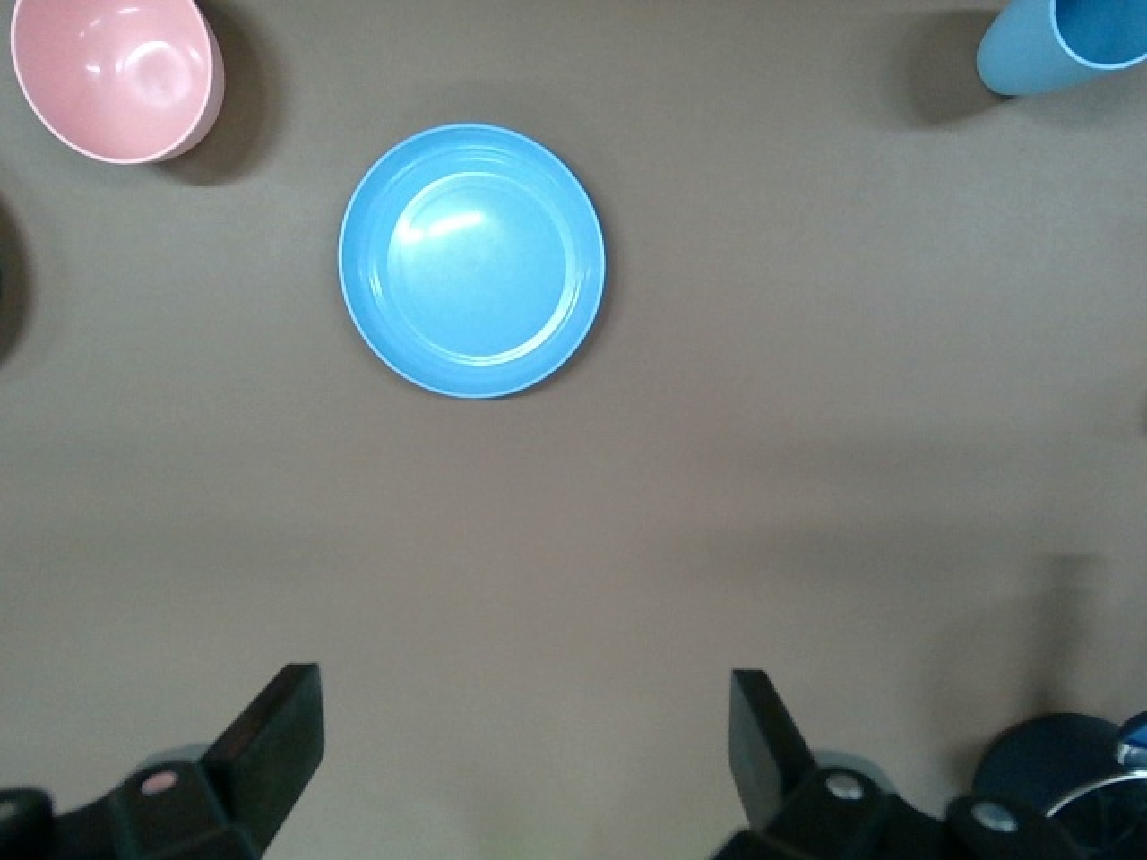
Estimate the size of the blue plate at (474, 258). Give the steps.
True size ≈ 20.0 cm
Edge pixels: (472, 124), (472, 398)
Apparent size = 398 - 124 = 274 px
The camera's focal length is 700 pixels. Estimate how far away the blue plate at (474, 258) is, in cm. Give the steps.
Depth = focal length · true size / apparent size = 700 · 20.0 / 274 = 51.1 cm
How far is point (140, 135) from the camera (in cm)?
51.0
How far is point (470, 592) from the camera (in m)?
0.588
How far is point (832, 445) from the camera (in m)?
0.554
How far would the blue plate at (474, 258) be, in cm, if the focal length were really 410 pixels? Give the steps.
Depth = focal length · true size / apparent size = 410 · 20.0 / 274 = 29.9 cm
